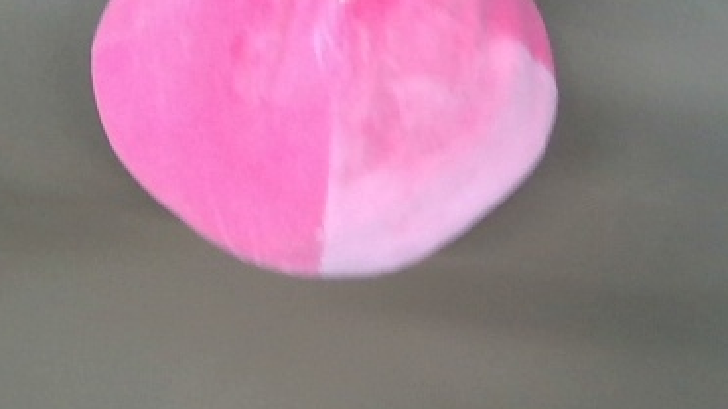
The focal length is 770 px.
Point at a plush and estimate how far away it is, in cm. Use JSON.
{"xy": [324, 62], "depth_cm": 23.1}
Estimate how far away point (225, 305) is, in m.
0.423
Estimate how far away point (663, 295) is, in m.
0.417
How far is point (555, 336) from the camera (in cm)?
42.6
